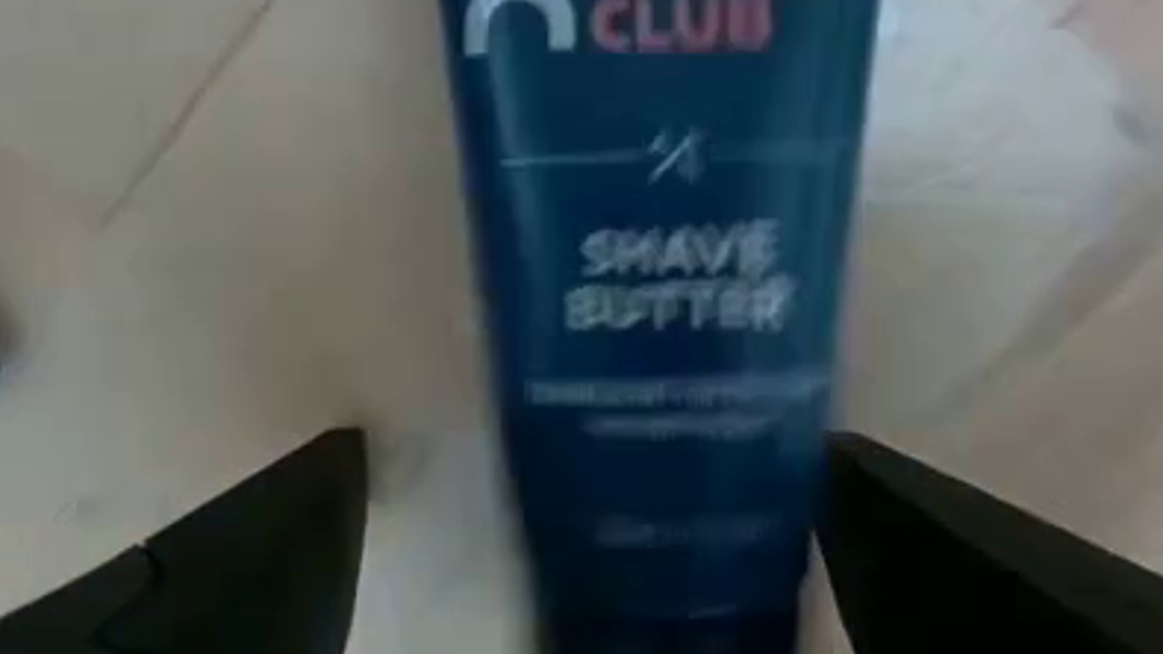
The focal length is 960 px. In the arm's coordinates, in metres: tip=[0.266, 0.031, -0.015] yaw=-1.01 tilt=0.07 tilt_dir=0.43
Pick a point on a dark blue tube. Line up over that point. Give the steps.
Dark blue tube: at (655, 275)
Spot straight below the gripper: (591, 466)
Offset right in the image ~ 0.003 m
Offset up in the image ~ 0.026 m
Image right, in the arm's axes = (cos(yaw), sin(yaw)) = (cos(-1.01), sin(-1.01)) = (0.532, -0.847)
Image up, in the arm's axes = (-sin(yaw), cos(yaw)) = (0.847, 0.532)
Move = offset right * image right + offset up * image up = 0.003 * (0.532, -0.847) + 0.026 * (0.847, 0.532) = (0.024, 0.011) m
Goal = tip + move = (0.266, 0.031) + (0.024, 0.011) = (0.290, 0.042) m
Length of the move = sqrt(0.024**2 + 0.011**2) = 0.026 m
Lined up before moving (within 0.02 m)? 0.026 >= 0.02, so no
